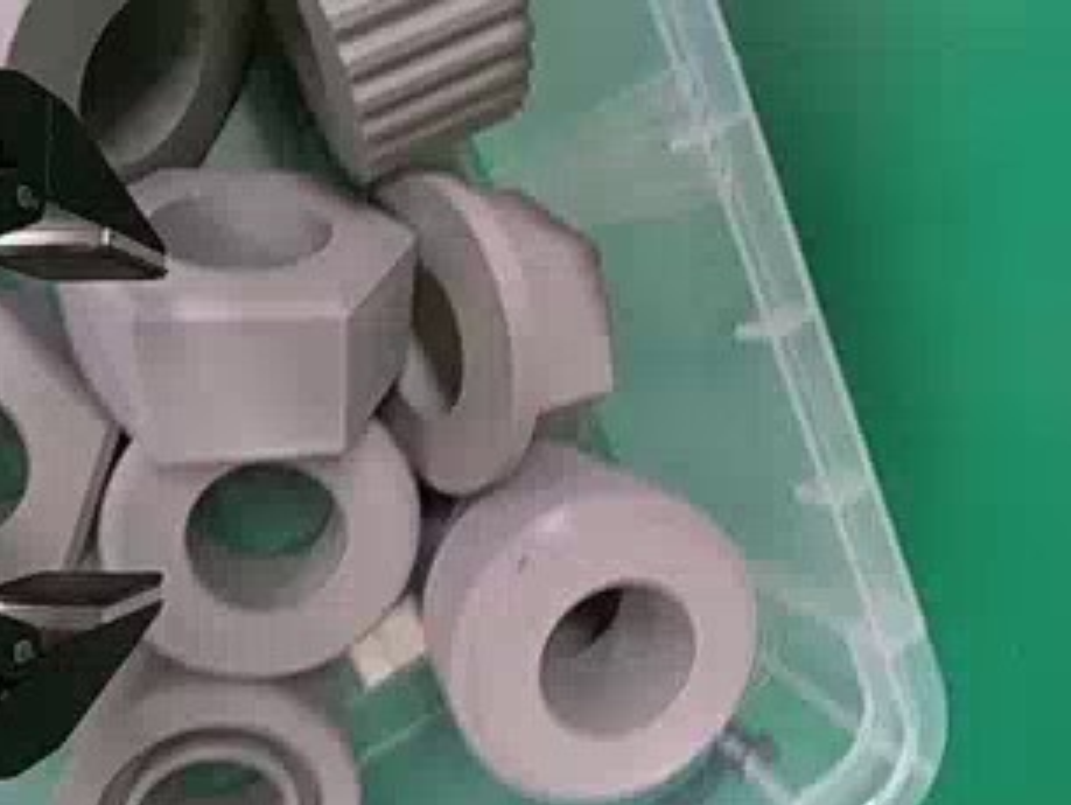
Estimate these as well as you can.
How about the gray hexagonal nut near column 239, row 358, does it exceed 6.5 cm across?
Answer: Yep
For this image, determine the depth of the gray hexagonal nut near column 239, row 358.
Answer: Roughly 18.5 cm.
